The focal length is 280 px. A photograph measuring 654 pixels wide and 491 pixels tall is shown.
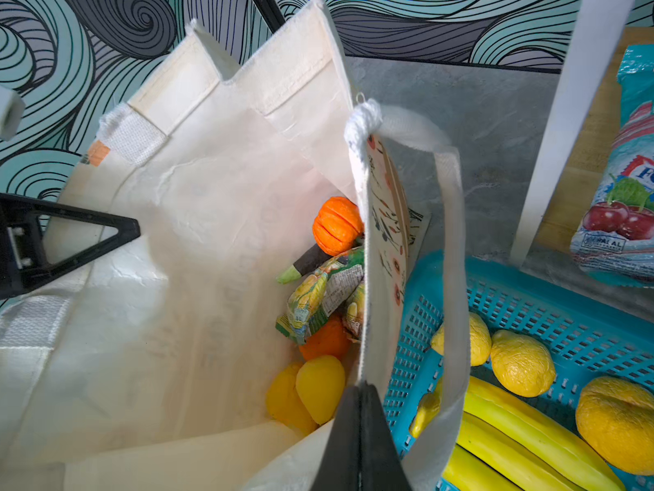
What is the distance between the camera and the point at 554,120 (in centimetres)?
10.0

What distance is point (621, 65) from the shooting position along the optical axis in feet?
0.573

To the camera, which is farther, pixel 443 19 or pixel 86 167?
pixel 443 19

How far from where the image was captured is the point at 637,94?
0.161 m

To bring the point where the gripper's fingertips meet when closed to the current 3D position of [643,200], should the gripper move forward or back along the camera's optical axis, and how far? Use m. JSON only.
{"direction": "forward", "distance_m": 0.045}

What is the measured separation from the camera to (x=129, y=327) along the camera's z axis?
26.9 cm

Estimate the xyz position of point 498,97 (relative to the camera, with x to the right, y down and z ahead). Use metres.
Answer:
(0.276, -0.223, 0.411)

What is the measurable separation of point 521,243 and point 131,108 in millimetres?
308

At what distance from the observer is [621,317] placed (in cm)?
18.9

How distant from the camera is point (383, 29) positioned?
0.527m

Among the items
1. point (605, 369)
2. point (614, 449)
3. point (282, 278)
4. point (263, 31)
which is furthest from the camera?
point (263, 31)

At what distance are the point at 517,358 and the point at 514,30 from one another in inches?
18.05

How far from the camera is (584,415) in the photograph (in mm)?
219

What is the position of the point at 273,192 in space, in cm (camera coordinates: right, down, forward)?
(-5.6, -5.5, 31.4)

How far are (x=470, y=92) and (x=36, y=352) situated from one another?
587mm

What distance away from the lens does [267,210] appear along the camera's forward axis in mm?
326

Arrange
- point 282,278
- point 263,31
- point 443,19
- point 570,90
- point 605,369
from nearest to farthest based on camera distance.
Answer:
1. point 570,90
2. point 605,369
3. point 282,278
4. point 443,19
5. point 263,31

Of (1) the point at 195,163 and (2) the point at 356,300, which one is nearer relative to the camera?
(1) the point at 195,163

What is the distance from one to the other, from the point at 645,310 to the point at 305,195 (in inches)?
15.07

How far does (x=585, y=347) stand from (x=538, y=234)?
0.132 metres

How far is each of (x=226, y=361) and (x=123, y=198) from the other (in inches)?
7.17

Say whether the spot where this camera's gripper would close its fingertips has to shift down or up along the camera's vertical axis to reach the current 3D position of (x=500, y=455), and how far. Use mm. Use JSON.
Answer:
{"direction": "down", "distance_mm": 135}

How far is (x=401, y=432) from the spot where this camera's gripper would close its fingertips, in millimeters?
283

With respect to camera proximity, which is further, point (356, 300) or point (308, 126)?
point (356, 300)

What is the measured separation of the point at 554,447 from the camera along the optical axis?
0.225 meters

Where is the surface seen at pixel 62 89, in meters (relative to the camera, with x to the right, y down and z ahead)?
(-0.403, -0.226, 0.474)

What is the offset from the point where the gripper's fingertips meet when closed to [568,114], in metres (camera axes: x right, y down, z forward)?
(0.083, -0.096, 0.001)
